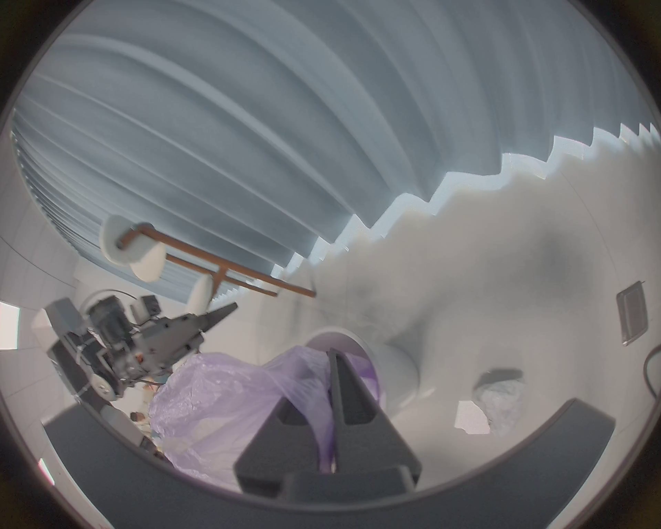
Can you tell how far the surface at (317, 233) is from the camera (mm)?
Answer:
701 millimetres
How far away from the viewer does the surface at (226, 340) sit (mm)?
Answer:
1361 millimetres
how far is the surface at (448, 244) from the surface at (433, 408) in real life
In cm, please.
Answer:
42.0 centimetres
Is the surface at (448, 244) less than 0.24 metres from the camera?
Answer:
No
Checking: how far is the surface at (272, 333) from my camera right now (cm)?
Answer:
88.7 centimetres
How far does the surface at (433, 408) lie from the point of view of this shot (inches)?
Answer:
12.0 inches
